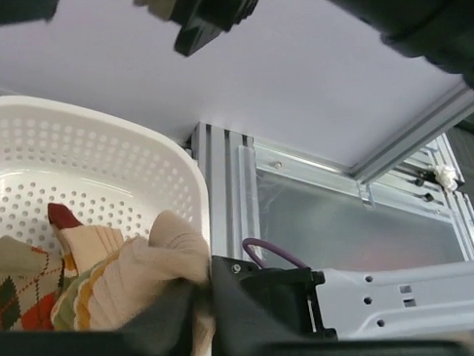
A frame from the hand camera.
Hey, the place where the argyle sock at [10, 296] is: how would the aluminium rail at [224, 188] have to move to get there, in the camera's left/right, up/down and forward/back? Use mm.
left 190, then down 106, then back 195
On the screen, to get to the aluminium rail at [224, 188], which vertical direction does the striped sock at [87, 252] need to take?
up
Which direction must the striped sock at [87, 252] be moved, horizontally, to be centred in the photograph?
right
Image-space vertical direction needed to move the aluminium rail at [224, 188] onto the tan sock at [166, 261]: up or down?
down
